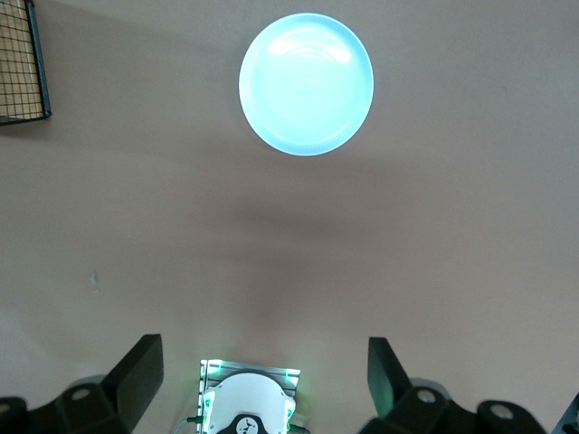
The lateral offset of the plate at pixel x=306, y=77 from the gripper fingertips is 34 mm to the right.
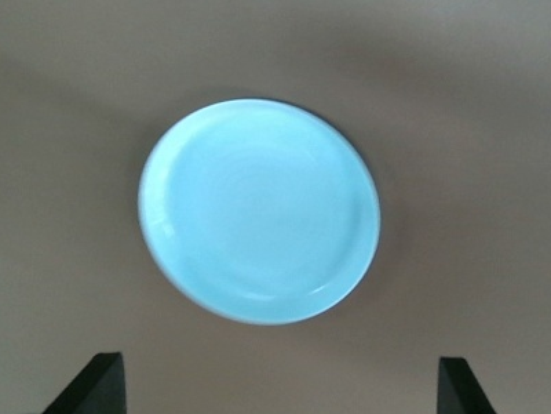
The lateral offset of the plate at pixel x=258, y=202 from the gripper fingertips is 37 mm to the left.
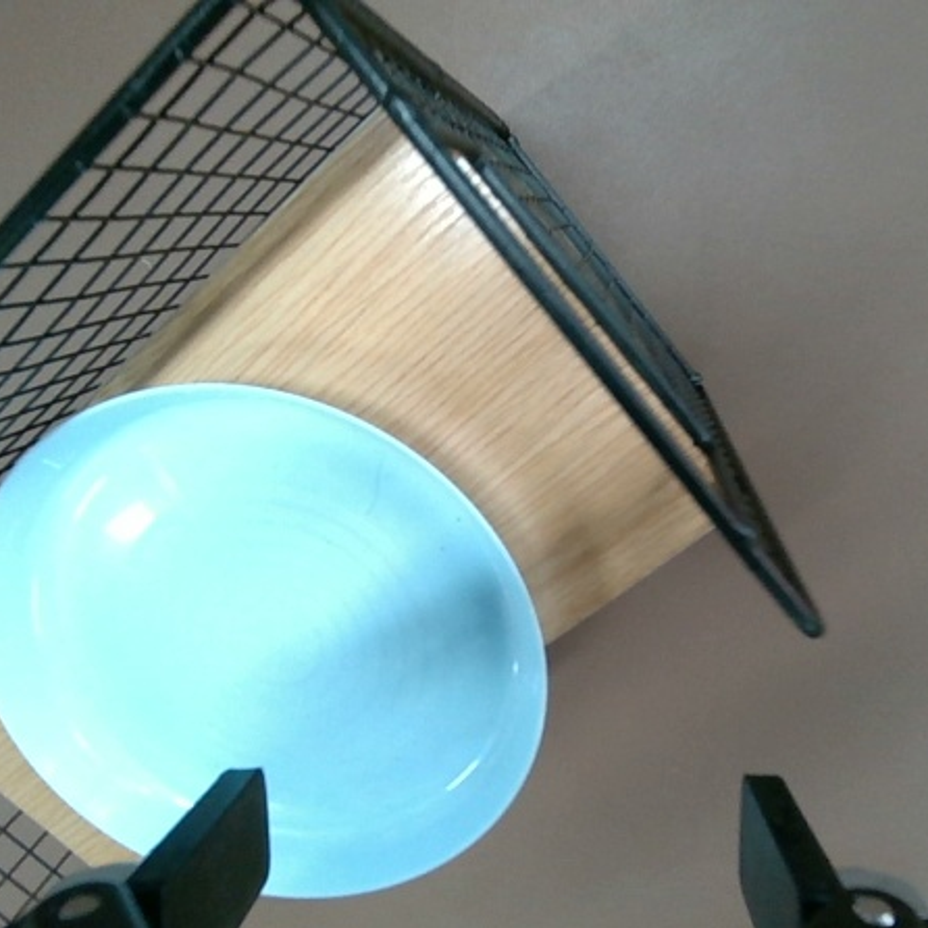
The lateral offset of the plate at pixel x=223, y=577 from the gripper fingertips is 101 mm to the left.
